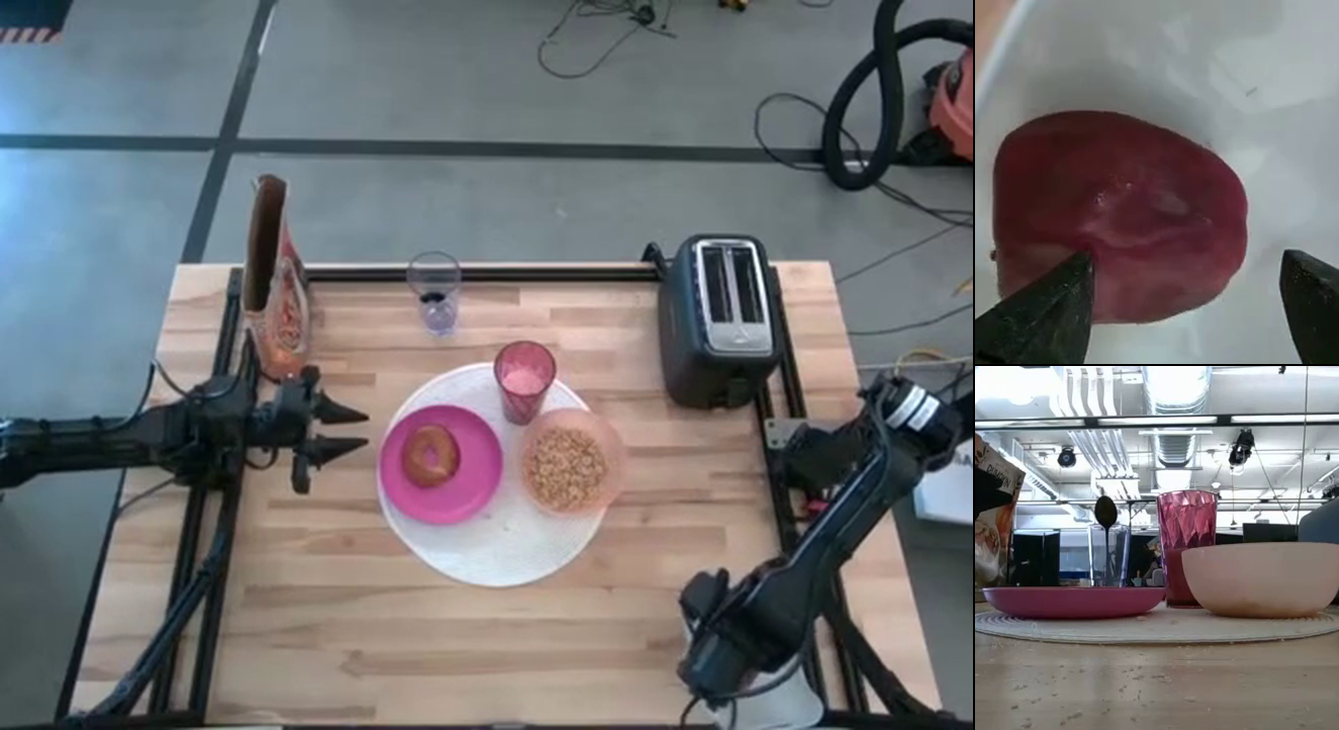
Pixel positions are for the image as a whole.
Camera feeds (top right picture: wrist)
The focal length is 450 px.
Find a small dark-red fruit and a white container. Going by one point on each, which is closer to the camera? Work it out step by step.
Small dark-red fruit: pixel (1119, 215), depth: about 11.8 cm
White container: pixel (1172, 66), depth: about 14.8 cm
Compare the depths: 11.8 < 14.8
Closer: small dark-red fruit
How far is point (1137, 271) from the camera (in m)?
0.124
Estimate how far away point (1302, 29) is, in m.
0.143
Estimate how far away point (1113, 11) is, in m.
0.141
